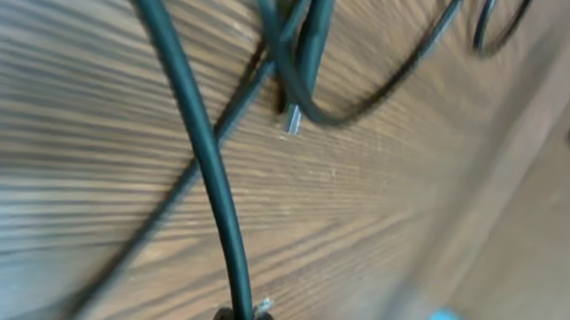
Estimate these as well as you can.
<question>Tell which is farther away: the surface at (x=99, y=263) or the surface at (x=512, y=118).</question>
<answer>surface at (x=512, y=118)</answer>
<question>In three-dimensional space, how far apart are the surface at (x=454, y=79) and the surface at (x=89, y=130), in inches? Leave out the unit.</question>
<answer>9.4</answer>
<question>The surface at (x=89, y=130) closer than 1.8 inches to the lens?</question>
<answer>Nope.</answer>
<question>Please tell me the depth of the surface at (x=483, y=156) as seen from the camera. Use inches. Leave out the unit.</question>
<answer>17.6</answer>
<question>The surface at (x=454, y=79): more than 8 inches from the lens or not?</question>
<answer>Yep.</answer>
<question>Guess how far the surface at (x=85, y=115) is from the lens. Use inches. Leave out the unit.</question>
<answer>3.5</answer>
